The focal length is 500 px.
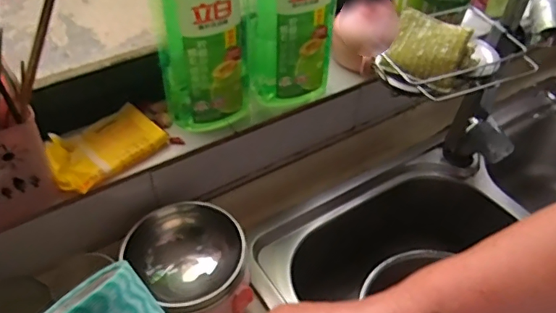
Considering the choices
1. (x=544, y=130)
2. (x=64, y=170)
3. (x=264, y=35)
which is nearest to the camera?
(x=64, y=170)

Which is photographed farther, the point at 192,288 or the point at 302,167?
the point at 302,167

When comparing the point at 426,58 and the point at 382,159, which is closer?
the point at 426,58

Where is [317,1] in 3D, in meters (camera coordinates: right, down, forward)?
(0.048, -0.189, 0.603)

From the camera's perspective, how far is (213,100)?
61.6cm

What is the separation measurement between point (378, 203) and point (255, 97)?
328mm

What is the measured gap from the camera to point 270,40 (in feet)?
2.05

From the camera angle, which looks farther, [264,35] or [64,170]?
[264,35]

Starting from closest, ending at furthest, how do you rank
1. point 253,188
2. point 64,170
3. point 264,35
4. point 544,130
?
point 64,170, point 264,35, point 253,188, point 544,130

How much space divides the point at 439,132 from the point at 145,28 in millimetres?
501

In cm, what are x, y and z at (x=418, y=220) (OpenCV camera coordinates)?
(24.3, 11.1, 85.8)

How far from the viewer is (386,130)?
0.83 metres

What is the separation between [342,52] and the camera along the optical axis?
73.8 centimetres

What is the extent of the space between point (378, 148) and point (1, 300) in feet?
1.91

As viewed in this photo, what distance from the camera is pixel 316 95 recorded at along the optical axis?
27.83 inches

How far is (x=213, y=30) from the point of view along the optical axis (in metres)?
0.56

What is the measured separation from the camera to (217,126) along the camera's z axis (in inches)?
25.75

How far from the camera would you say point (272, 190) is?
727 millimetres

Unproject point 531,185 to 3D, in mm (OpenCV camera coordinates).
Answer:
(488, 55, 955)

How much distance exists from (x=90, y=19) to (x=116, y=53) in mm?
52

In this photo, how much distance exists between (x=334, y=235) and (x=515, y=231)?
0.60 metres

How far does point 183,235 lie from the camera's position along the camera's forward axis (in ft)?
2.00

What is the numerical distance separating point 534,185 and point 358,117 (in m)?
0.41
